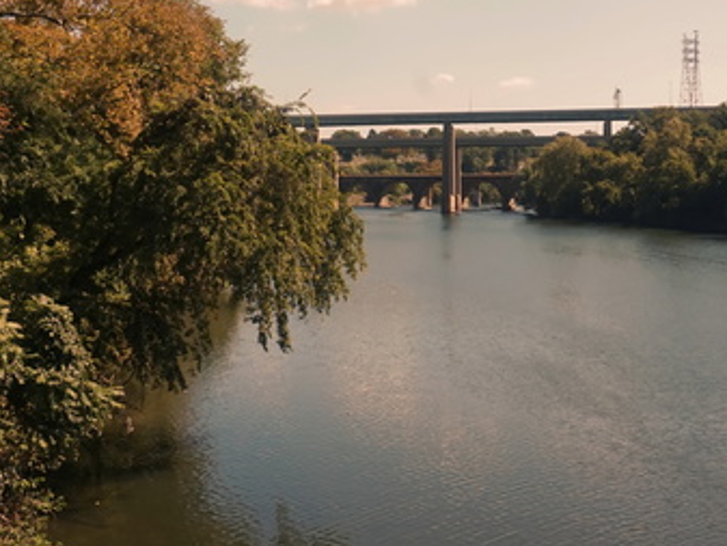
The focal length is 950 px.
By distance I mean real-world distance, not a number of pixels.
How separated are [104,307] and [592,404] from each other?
16.1 m

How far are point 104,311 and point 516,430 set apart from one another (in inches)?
490

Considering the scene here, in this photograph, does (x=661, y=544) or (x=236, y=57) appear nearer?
(x=661, y=544)

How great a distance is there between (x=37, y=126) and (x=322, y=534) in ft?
37.4

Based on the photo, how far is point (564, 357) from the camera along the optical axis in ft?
127

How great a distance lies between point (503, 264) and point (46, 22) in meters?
53.0

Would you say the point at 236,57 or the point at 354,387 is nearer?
the point at 354,387

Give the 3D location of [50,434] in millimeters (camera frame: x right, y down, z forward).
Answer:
(-5629, 2911, 18367)

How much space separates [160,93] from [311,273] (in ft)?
21.3

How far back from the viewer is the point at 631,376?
114 ft

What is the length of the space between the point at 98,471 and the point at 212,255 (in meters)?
7.33

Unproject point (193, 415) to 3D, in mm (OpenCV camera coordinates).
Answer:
(-5180, 4359, 30655)

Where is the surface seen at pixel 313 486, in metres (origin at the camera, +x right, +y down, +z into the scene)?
(-1.16, 5.25, 24.25)

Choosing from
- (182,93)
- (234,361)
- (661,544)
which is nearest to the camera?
(661,544)

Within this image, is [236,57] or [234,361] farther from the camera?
[236,57]

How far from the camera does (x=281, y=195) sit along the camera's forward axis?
22.3 m

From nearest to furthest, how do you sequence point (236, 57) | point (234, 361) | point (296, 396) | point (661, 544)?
point (661, 544) < point (296, 396) < point (234, 361) < point (236, 57)

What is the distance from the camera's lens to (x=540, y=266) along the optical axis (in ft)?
240

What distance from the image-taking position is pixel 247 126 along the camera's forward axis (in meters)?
22.0

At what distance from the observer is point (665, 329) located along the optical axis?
43.8 m

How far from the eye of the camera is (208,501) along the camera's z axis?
23.3 m

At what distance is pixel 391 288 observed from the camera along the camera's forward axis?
6105 cm

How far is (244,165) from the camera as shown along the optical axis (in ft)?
71.5
